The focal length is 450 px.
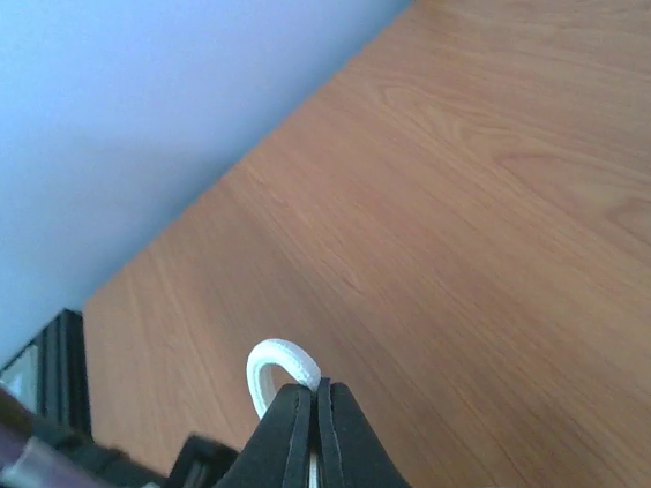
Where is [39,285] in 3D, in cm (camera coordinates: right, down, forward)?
(-42.0, 6.1, 64.3)

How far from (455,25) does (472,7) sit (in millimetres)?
31

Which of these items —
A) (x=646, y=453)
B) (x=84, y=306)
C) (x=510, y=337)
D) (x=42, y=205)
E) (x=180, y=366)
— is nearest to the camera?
(x=646, y=453)

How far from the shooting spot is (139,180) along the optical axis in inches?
24.80

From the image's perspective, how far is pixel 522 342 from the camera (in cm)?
30.3

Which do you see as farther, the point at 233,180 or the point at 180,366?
the point at 233,180

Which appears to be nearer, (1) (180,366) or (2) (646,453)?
(2) (646,453)

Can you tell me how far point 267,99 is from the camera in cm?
65.3

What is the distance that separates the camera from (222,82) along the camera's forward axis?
2.013 ft

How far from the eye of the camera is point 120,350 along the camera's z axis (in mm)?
533

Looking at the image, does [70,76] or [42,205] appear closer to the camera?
[70,76]

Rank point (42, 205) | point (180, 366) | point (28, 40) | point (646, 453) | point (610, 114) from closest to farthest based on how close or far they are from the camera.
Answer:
1. point (646, 453)
2. point (610, 114)
3. point (180, 366)
4. point (28, 40)
5. point (42, 205)

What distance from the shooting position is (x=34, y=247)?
0.61 metres

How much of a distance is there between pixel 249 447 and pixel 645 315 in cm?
29.3

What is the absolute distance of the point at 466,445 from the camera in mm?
286

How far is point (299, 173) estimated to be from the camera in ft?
1.76

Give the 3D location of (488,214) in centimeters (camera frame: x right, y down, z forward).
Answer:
(13.2, -2.4, 37.0)

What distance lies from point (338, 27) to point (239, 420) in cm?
53.9

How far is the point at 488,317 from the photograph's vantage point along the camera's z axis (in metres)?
0.32

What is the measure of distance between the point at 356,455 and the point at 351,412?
0.044 ft

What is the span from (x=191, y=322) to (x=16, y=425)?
0.34m

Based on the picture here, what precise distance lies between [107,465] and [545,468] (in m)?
0.23

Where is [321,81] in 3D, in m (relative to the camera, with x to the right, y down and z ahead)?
(-0.006, -0.243, 0.676)
